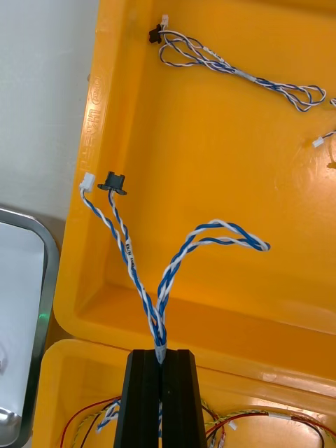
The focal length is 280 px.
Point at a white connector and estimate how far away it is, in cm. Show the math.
Location: (87, 183)
Opposite edges: (84, 190), (90, 173)
Apparent size = √((90 - 84)² + (190 - 173)²) = 18 px
Real size ≈ 1.2 cm
Depth = focal length × real size / apparent size = 280 × 1.2 / 18 = 18.7 cm
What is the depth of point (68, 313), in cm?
21.0
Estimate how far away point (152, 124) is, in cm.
24.3
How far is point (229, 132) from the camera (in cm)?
23.9
